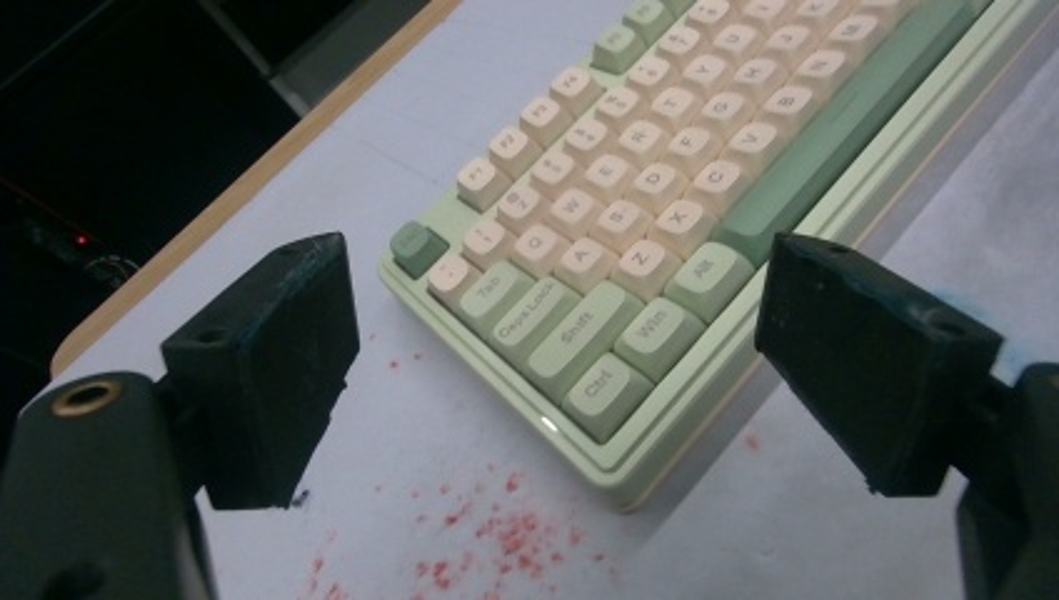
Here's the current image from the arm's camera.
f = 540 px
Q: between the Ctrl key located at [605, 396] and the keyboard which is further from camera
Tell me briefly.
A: Probably the keyboard.
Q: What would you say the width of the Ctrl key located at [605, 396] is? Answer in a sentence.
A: It measures about 0.9 inches.
